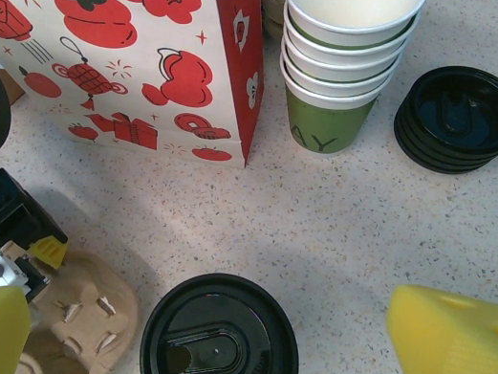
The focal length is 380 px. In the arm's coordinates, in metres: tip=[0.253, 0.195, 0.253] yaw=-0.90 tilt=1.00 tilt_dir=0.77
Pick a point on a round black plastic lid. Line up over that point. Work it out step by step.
Round black plastic lid: at (458, 101)
Going straight down, the gripper lands at: (239, 348)
Gap right in the image ≈ 0.204 m
Gap up in the image ≈ 0.204 m
Image right, in the arm's axes = (cos(yaw), sin(yaw)) = (cos(-0.90), sin(-0.90)) = (0.622, -0.783)
Image up, in the arm's axes = (-sin(yaw), cos(yaw)) = (0.783, 0.622)
Move = gap right × image right + gap up × image up = 0.204 × (0.622, -0.783) + 0.204 × (0.783, 0.622) = (0.287, -0.033) m
Goal = tip + move = (0.253, 0.195) + (0.287, -0.033) = (0.540, 0.162) m
Length of the move = √(0.287² + (-0.033)²) = 0.289 m
Lined up before the move (within 0.02 m)? 0.289 ≥ 0.02, so no
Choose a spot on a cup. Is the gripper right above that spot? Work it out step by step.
Cup: at (326, 123)
Going straight down, the gripper lands at: (239, 348)
Gap right in the image ≈ 0.078 m
Gap up in the image ≈ 0.172 m
Image right, in the arm's axes = (cos(yaw), sin(yaw)) = (cos(-0.90), sin(-0.90)) = (0.622, -0.783)
Image up, in the arm's axes = (-sin(yaw), cos(yaw)) = (0.783, 0.622)
Move = gap right × image right + gap up × image up = 0.078 × (0.622, -0.783) + 0.172 × (0.783, 0.622) = (0.183, 0.046) m
Goal = tip + move = (0.253, 0.195) + (0.183, 0.046) = (0.436, 0.241) m
Length of the move = √(0.183² + 0.046²) = 0.189 m
Lined up (within 0.02 m)? 0.189 ≥ 0.02, so no
